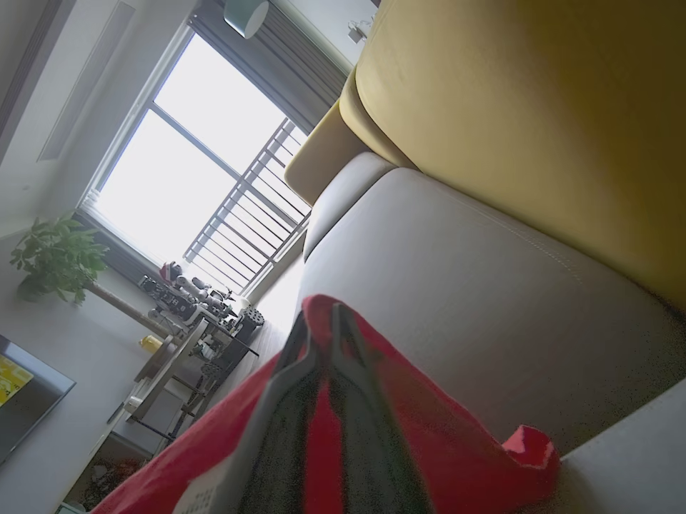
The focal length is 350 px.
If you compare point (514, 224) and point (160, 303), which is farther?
point (160, 303)

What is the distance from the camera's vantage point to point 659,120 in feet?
0.87

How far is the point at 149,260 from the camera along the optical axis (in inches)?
144.15

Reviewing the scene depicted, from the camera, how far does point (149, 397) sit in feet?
6.41

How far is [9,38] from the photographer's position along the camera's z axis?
2.20 meters

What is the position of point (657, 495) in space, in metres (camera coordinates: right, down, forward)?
(0.150, 0.113, 0.160)

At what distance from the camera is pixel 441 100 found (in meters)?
0.53

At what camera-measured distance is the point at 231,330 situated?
2.94 meters

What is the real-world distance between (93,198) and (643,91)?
4447 mm

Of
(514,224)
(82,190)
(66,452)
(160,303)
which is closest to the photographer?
(514,224)

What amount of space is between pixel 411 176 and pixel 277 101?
8.858ft

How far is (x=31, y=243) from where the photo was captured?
9.125ft

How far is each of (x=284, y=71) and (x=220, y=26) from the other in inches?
26.01

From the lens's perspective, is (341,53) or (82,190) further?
(82,190)

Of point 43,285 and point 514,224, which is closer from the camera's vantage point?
point 514,224

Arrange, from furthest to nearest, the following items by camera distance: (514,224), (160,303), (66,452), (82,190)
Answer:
(82,190)
(160,303)
(66,452)
(514,224)

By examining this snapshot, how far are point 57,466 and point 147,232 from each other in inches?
97.42

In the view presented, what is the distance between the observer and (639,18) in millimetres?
235

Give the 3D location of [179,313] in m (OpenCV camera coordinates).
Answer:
(-1.288, 0.443, 2.682)

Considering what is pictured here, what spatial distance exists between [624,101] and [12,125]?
3560 mm

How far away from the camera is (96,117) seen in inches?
125.79

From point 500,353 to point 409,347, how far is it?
0.11 meters

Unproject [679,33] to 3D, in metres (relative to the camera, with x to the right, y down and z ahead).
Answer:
(0.212, -0.141, 0.232)
